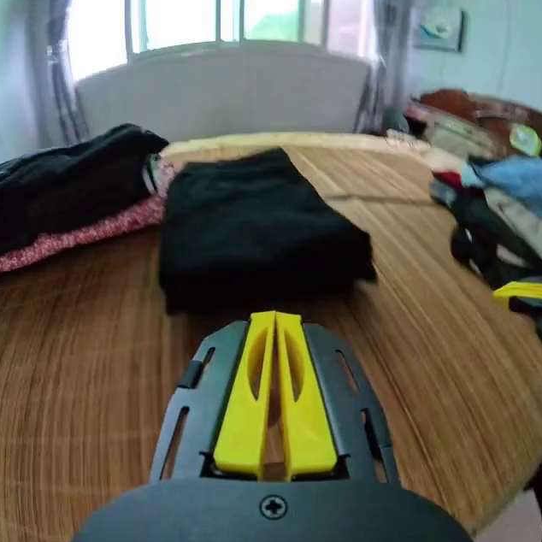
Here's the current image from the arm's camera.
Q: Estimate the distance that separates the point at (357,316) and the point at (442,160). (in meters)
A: 2.021 m
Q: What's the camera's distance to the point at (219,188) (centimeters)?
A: 64.8 cm
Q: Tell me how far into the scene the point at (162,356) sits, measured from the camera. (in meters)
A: 0.430 m
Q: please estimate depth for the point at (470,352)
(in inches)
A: 17.0 in
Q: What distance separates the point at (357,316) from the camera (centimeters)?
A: 51.3 cm
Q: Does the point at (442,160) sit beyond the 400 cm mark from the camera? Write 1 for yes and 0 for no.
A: 0
